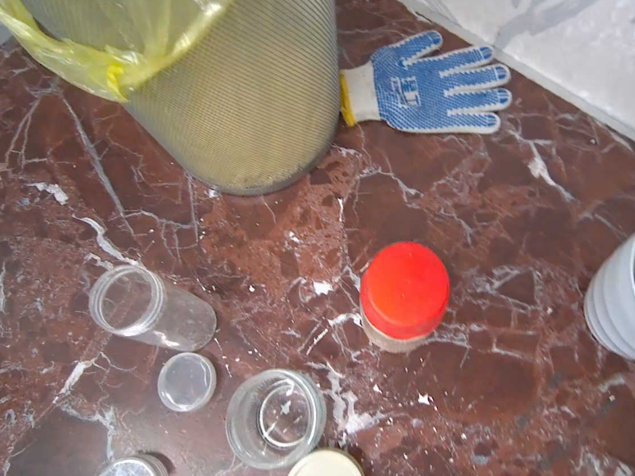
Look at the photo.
From where this photo was taken, how far away is the white flower pot at (617,303)? 0.290 meters.
Tell me the distance between the camera and pixel (294,319). 0.422 meters.
Under 0.2 meters from the camera, pixel (375,471)? (Y/N) N.
